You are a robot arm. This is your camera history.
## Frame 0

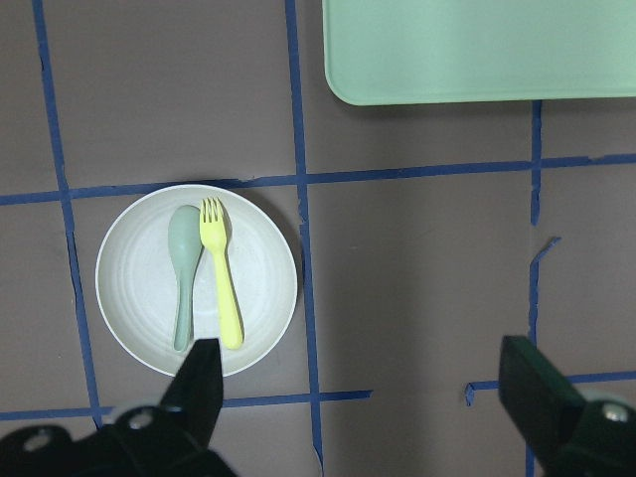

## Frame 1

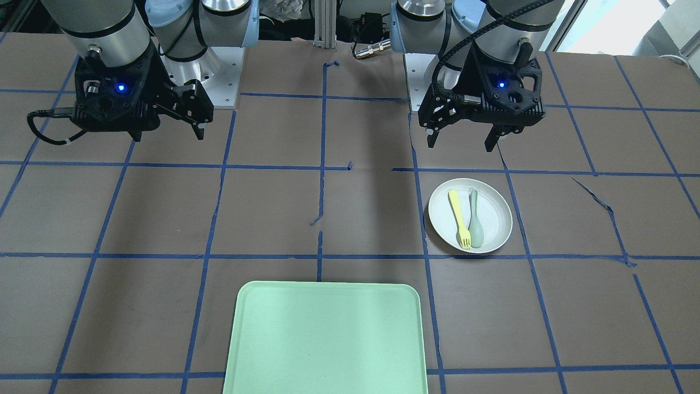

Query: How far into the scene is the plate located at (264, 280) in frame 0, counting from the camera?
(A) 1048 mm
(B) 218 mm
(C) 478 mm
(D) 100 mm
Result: (C)
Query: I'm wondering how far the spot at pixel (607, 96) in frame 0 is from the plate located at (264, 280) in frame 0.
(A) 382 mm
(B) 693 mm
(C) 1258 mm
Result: (A)
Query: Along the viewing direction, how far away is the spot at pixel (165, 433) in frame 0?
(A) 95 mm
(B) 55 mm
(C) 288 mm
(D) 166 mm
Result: (A)
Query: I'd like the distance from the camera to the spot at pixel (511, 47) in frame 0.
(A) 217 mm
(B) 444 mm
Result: (B)
